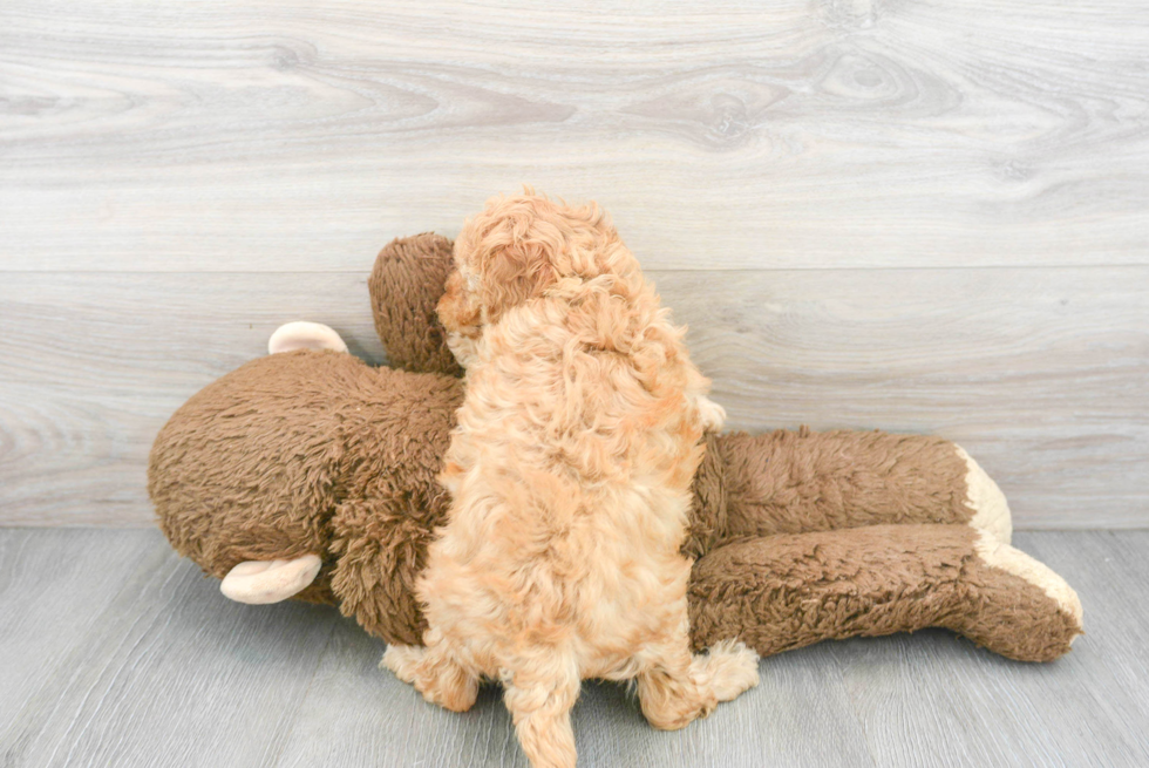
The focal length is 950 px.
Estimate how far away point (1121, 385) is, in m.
0.686
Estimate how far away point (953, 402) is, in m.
0.690
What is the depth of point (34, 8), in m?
0.605
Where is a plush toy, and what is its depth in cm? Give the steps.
Pixel: (754, 523)
Edge pixels: (156, 439), (1071, 593)
Apparent size = sqrt((1071 - 156)**2 + (593 - 439)**2) = 928 px
True size ~ 58.0 cm
Distance = focal length * true size / apparent size = 950 * 58.0 / 928 = 59.4 cm
